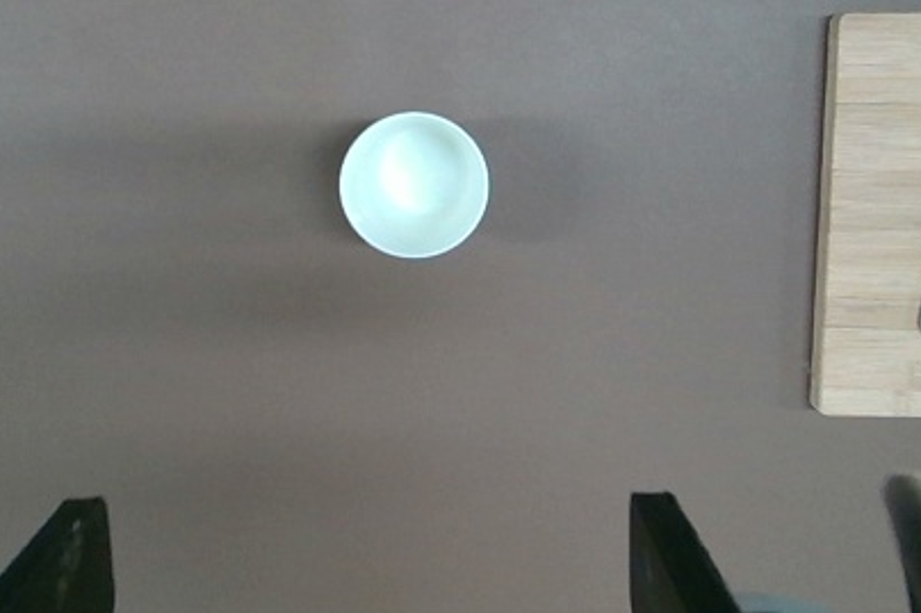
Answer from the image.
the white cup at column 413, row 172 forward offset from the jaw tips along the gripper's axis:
33.7 centimeters
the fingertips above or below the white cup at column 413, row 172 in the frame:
below
